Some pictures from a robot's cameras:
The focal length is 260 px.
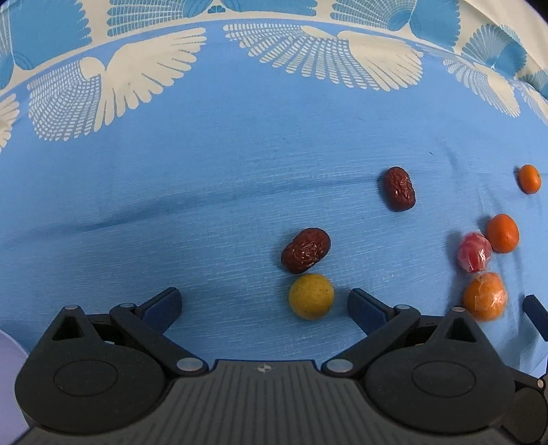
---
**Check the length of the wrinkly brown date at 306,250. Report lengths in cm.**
3.3cm

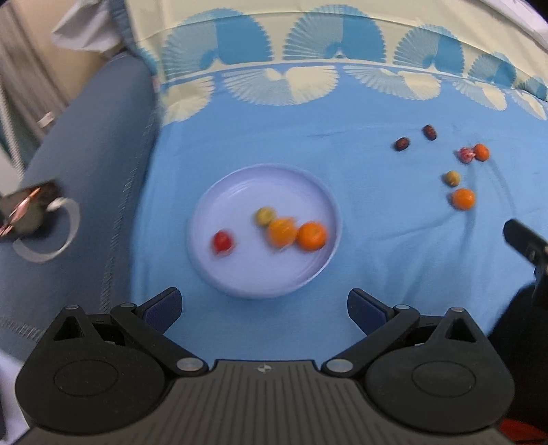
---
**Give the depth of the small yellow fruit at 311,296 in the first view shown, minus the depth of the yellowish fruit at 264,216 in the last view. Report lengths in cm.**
-19.7cm

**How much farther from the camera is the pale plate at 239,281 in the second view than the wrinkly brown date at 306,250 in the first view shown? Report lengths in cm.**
16.3cm

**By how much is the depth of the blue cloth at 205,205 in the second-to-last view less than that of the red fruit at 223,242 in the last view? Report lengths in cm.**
14.6cm

